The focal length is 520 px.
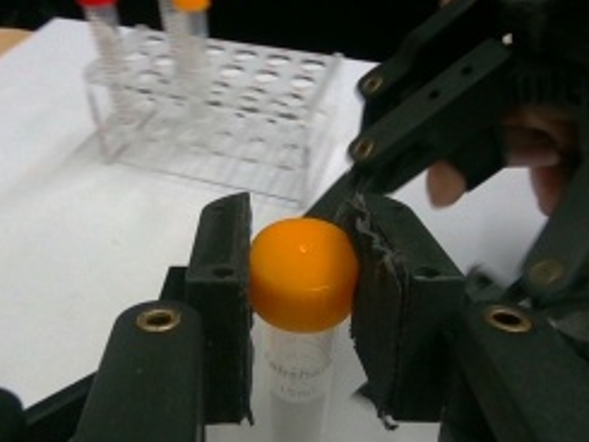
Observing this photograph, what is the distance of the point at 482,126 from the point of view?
0.162 meters

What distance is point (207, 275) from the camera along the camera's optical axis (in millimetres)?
76

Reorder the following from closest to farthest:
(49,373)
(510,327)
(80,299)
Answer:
1. (510,327)
2. (49,373)
3. (80,299)

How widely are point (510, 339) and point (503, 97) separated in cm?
10.5

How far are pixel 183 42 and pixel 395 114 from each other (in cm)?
21.8

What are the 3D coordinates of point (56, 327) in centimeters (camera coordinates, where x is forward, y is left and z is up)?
(27.0, 12.8, -5.8)

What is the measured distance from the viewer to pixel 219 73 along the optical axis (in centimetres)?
34.0

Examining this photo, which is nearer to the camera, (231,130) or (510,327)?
(510,327)

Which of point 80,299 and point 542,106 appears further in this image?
point 80,299

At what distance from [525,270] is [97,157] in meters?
0.335

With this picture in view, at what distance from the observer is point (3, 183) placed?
1.162 feet

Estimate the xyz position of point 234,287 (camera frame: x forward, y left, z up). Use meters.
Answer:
(0.075, 0.009, -0.010)

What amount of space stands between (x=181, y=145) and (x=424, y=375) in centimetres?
31.2

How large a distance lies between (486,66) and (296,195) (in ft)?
0.696

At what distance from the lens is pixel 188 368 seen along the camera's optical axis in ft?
0.201

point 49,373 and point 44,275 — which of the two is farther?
point 44,275

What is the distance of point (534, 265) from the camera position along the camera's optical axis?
11.6 centimetres

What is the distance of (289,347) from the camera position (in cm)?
9.9

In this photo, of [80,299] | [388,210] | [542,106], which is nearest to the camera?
[388,210]

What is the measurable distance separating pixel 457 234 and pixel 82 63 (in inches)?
14.75

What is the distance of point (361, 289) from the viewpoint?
0.305 feet

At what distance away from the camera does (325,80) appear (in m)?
0.333

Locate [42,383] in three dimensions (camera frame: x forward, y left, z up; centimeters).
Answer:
(24.7, 12.5, -8.0)
